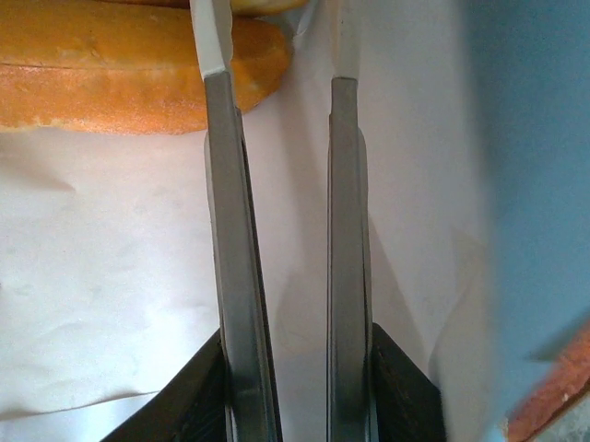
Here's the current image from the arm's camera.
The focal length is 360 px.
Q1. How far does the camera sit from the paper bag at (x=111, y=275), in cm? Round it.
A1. The depth is 20 centimetres.

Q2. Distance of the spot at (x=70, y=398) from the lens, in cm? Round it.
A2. About 19 centimetres from the camera.

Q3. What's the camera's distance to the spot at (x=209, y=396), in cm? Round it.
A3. Around 7 centimetres.

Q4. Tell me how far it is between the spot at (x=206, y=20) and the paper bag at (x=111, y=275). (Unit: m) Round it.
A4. It's about 0.16 metres.

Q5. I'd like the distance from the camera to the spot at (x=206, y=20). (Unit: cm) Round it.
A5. 10 centimetres.

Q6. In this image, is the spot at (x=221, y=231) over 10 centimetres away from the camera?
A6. no

